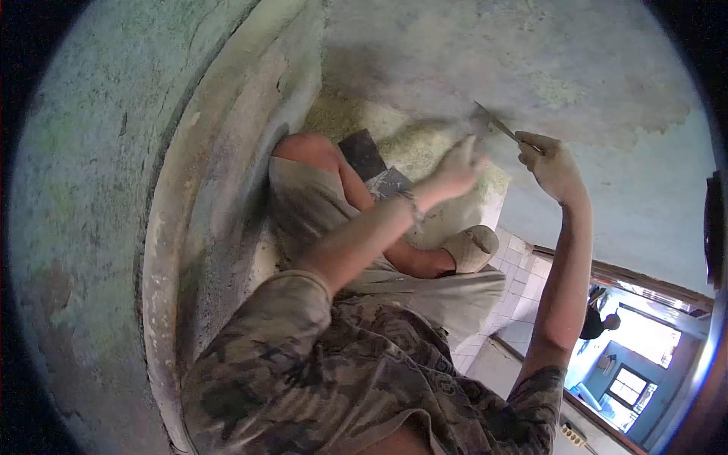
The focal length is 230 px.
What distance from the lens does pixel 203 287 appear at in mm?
250

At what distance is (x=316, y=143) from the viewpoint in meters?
0.382

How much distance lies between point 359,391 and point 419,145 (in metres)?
0.539

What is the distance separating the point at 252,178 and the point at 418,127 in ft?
1.350

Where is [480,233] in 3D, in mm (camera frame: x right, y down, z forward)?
(281, 8, 526)

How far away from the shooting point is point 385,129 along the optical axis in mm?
533

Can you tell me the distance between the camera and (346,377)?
7.17 inches

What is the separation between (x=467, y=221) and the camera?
0.592 meters

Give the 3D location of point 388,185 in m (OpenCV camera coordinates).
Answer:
(0.052, -0.107, 0.544)

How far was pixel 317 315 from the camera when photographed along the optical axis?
9.17 inches

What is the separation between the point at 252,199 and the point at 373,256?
22.5 cm

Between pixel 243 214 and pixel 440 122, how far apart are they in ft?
1.508

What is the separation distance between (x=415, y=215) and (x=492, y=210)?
0.409m

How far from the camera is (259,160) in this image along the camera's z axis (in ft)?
1.063

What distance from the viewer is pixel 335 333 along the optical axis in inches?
11.20

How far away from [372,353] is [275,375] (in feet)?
0.362

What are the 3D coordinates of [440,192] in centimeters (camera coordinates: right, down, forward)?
(10.4, -5.2, 31.2)

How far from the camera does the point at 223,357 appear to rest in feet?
0.455
